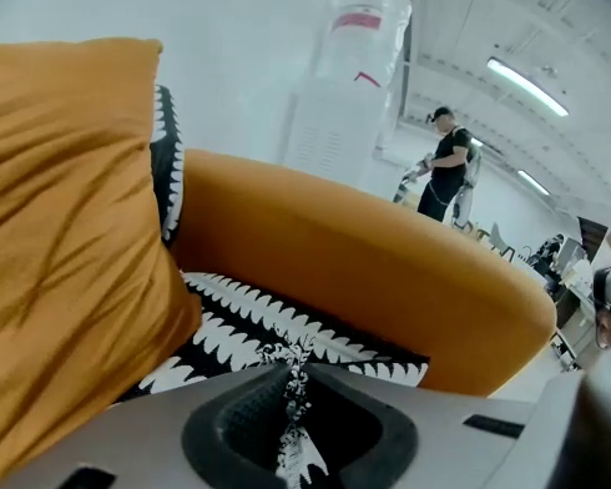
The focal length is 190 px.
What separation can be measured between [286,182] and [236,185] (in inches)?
2.90

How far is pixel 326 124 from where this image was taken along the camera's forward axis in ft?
1.926

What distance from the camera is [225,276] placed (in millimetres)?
283

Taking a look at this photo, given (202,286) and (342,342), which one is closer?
(342,342)

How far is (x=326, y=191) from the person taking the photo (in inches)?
8.99

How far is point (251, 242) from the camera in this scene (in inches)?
10.06

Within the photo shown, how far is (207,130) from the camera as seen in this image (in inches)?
15.79

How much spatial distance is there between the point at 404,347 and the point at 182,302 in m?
0.266

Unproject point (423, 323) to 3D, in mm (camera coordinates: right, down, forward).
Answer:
(140, 89, 191)

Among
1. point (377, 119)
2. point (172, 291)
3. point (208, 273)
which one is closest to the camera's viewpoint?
point (172, 291)

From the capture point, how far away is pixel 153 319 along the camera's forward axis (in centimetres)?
13.1

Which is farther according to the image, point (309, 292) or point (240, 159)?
point (240, 159)

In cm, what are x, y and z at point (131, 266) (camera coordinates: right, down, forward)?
(-14.9, 1.4, 12.6)

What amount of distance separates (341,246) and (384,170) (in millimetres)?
1541

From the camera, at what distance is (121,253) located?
0.390 feet

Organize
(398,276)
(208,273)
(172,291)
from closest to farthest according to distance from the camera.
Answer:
(172,291) < (398,276) < (208,273)

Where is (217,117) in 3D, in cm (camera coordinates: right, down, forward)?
(-21.1, -32.2, 40.9)

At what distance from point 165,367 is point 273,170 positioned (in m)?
0.265

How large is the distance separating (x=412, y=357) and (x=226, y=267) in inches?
11.22

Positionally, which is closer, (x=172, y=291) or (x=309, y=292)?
(x=172, y=291)

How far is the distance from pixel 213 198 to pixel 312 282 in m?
0.192

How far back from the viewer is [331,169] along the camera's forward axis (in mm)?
625

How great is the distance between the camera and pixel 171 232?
0.920ft
